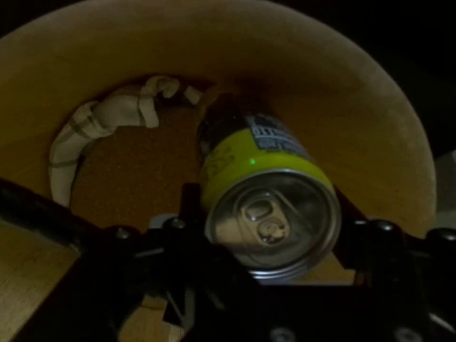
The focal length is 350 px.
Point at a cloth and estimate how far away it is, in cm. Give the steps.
Pixel: (128, 108)
Endpoints: (49, 175), (172, 77)
Span in pixels = sqrt((172 - 49)**2 + (175 - 77)**2) = 157 px
True span ~ 11.9 cm
Depth = focal length * true span / span in pixels = 350 * 11.9 / 157 = 26.5 cm
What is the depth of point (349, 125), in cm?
19.7
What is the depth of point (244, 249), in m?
0.146
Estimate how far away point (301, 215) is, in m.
0.142
